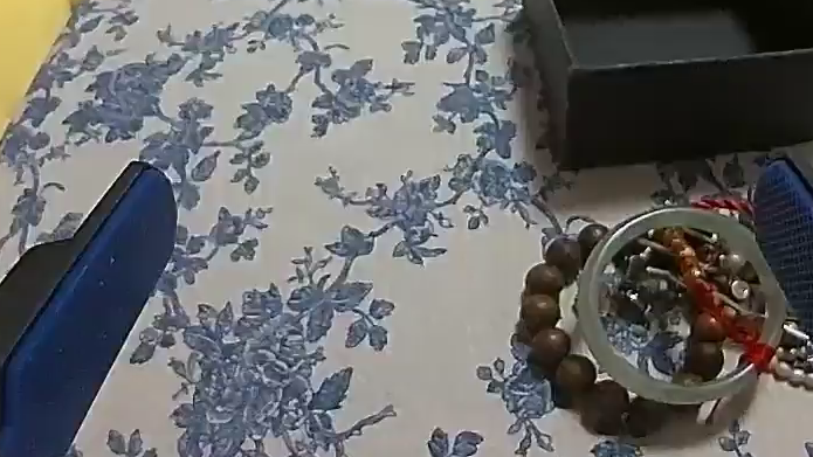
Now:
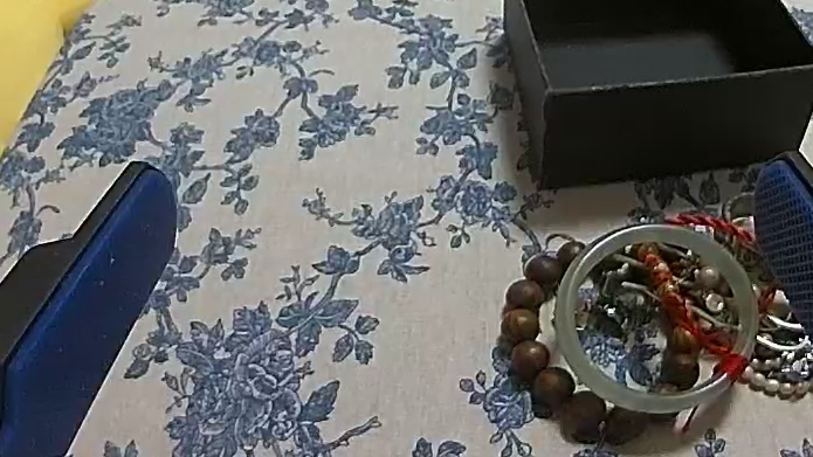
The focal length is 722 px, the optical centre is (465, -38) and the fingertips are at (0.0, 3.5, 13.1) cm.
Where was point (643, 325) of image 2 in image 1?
[667, 312]
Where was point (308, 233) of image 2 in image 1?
[321, 212]
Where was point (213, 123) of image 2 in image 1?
[223, 98]
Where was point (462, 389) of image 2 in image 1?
[480, 378]
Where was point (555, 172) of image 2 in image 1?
[577, 152]
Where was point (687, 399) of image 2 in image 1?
[711, 389]
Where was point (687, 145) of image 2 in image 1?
[711, 126]
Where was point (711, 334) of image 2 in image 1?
[737, 322]
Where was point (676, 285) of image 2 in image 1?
[702, 271]
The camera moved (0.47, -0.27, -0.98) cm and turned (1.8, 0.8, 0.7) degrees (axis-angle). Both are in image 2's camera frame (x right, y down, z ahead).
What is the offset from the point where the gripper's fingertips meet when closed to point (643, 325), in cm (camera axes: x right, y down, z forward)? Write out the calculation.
In image 1: (667, 312)
Lens distortion: too large to triangulate
Depth ≈ 23.8 cm
Right of the camera ≈ 6.6 cm
Down from the camera ≈ 13.5 cm
Offset = (right, down, depth) - fingertips = (6.6, 13.5, 23.8) - (0.0, 3.5, 13.1) = (6.6, 10.0, 10.7) cm
Between the fingers? no
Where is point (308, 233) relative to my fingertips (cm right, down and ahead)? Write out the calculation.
In image 1: (321, 212)
Lens distortion: too large to triangulate
Depth ≈ 28.1 cm
Right of the camera ≈ -6.6 cm
Down from the camera ≈ 11.3 cm
Offset = (right, down, depth) - fingertips = (-6.6, 11.3, 28.1) - (0.0, 3.5, 13.1) = (-6.6, 7.8, 15.0) cm
Between the fingers? no
